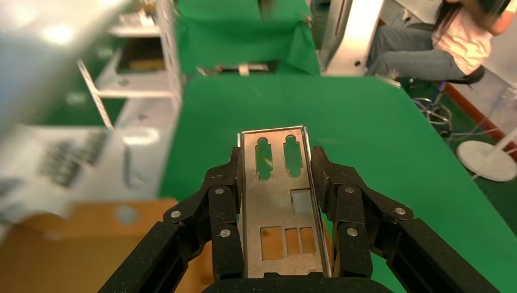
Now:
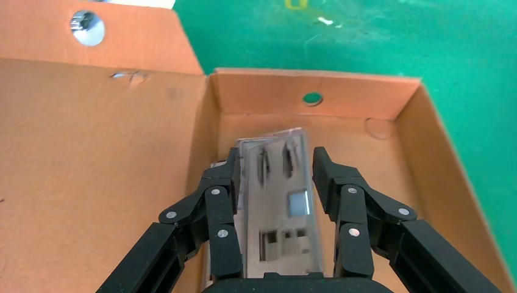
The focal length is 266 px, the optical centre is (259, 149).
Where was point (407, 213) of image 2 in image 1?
on the gripper
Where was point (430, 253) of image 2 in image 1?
on the gripper
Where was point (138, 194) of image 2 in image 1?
out of view
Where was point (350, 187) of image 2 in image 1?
on the gripper
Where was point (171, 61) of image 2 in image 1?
hidden
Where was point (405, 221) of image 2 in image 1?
on the gripper
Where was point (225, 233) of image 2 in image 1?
on the gripper
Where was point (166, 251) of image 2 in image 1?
on the gripper
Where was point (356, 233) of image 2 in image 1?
on the gripper
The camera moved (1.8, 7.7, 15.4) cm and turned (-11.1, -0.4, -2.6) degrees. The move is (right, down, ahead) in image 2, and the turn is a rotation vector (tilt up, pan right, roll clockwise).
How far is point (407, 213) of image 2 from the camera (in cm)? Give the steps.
Same point in image 1: it moves with the camera, so can't triangulate
Estimated depth: about 10.3 cm
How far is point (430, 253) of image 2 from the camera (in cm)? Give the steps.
Same point in image 1: it moves with the camera, so can't triangulate
Estimated depth: about 8.3 cm
